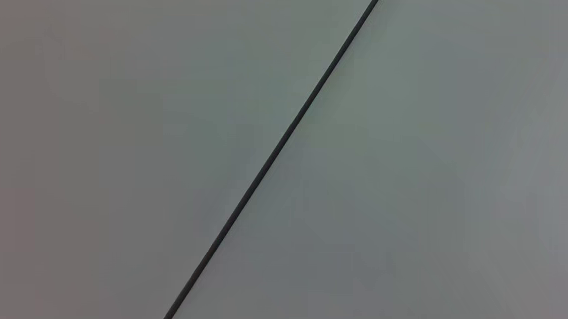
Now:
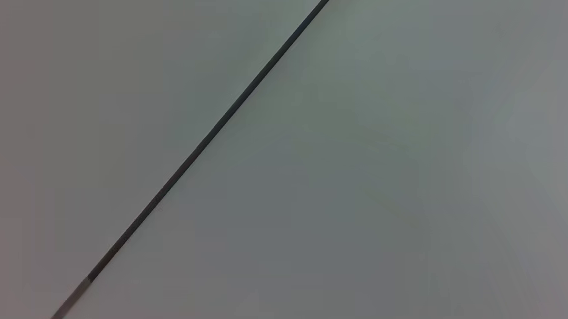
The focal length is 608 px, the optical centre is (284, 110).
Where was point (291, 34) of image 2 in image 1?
[277, 144]
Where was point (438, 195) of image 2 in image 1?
[441, 290]
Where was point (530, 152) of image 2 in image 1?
[525, 234]
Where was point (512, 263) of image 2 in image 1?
out of view
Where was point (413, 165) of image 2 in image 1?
[412, 262]
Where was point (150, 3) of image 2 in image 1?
[137, 134]
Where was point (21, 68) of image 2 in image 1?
[15, 216]
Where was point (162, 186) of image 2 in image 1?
[164, 317]
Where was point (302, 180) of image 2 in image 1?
[304, 292]
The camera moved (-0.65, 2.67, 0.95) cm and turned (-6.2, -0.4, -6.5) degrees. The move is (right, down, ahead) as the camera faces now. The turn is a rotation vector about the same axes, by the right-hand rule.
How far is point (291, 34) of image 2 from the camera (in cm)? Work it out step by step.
Same point in image 1: (277, 144)
Lens distortion: small
Without the rotation = (277, 144) rotated by (6.2, 0.4, 6.5) degrees = (281, 78)
Disparity in y = 78 - 34 = 44 px
Pixels from centre = 78 - 110 = -32 px
Depth = (focal length × move down - pixels from centre × move ahead) / disparity = (608 × 2.67 - (-32) × 0.95) / 44 = (1623.36 - (-30.4)) / 44 = 1653.76 / 44 = 37.6 cm
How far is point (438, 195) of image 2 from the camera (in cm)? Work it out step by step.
Same point in image 1: (441, 290)
Lens distortion: small
Without the rotation = (441, 290) rotated by (6.2, 0.4, 6.5) degrees = (424, 237)
Disparity in y = 237 - 195 = 42 px
Pixels from centre = 237 - 110 = 127 px
Depth = (focal length × move down - pixels from centre × move ahead) / disparity = (608 × 2.67 - 127 × 0.95) / 42 = (1623.36 - 120.65) / 42 = 1502.71 / 42 = 35.8 cm
